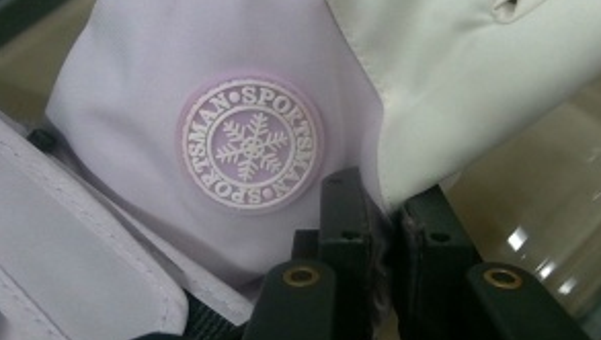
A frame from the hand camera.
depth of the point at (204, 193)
9.3 centimeters
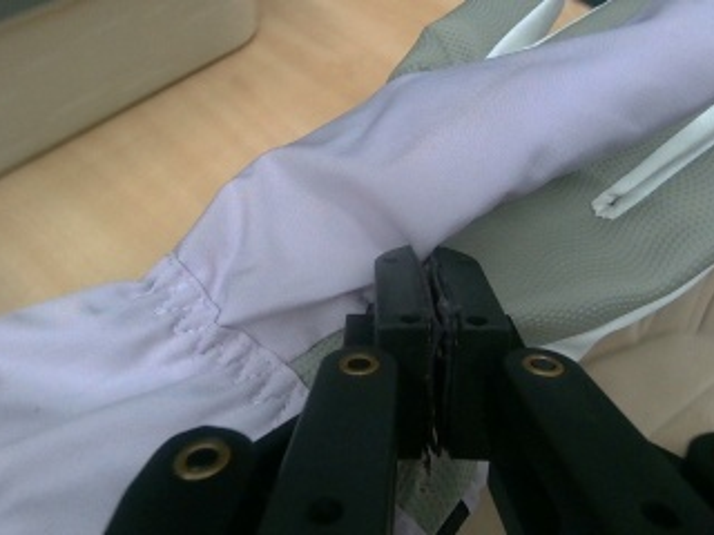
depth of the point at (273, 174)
16.5 centimeters
